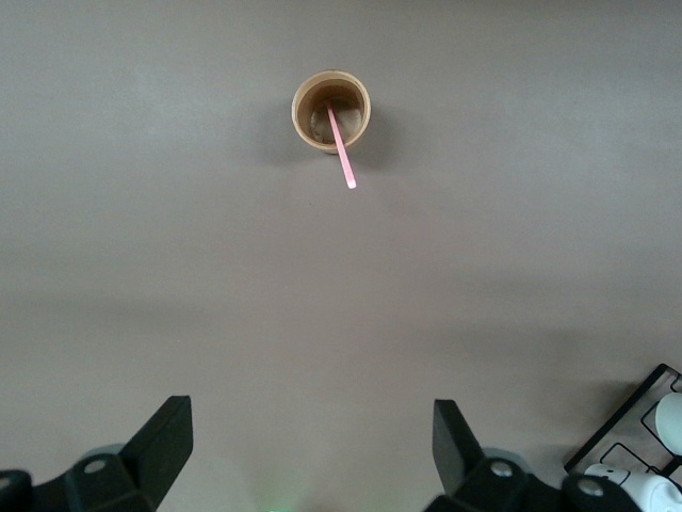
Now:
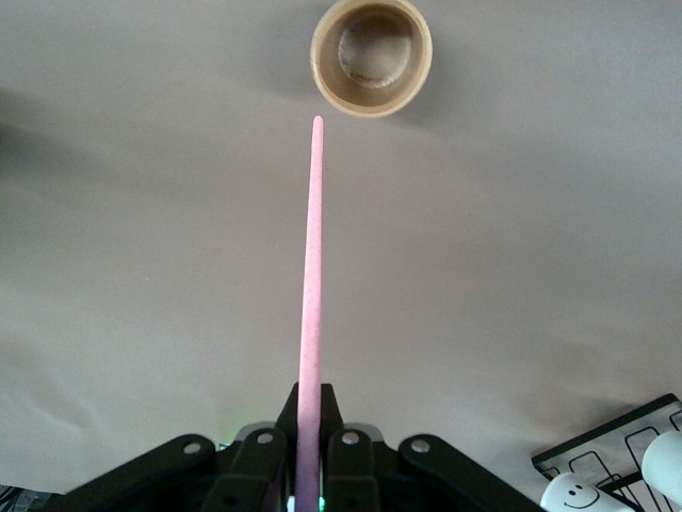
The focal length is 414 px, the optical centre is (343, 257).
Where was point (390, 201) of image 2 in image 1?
[371, 232]
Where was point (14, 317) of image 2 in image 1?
[58, 406]
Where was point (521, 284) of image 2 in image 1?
[495, 282]
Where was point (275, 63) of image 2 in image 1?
[267, 145]
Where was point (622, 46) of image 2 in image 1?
[505, 90]
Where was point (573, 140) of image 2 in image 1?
[496, 158]
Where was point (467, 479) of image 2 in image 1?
on the gripper
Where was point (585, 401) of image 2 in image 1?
[591, 389]
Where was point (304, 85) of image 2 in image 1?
[290, 157]
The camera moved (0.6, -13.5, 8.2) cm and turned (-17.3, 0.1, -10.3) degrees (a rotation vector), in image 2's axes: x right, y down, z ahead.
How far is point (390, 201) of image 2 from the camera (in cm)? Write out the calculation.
Match in image 1: (371, 232)
Lens distortion: small
Corrected for the turn = (371, 232) rotated by (17.3, -0.1, 10.3) degrees = (388, 107)
Parallax in y = 107 − 201 = -94 px
Pixels from centre = 107 − 257 = -150 px
Depth = (focal length × move down − pixels from centre × move ahead) / parallax = (414 × (-13.5) − (-150) × 8.2) / (-94) = (-5589 − (-1230)) / (-94) = -4359 / (-94) = 46.4 cm
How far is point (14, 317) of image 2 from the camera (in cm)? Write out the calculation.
Match in image 1: (58, 406)
Lens distortion: small
Corrected for the turn = (58, 406) rotated by (17.3, -0.1, 10.3) degrees = (59, 226)
Parallax in y = 226 − 317 = -91 px
Pixels from centre = 226 − 257 = -31 px
Depth = (focal length × move down − pixels from centre × move ahead) / parallax = (414 × (-13.5) − (-31) × 8.2) / (-91) = (-5589 − (-254.2)) / (-91) = -5334.8 / (-91) = 58.6 cm
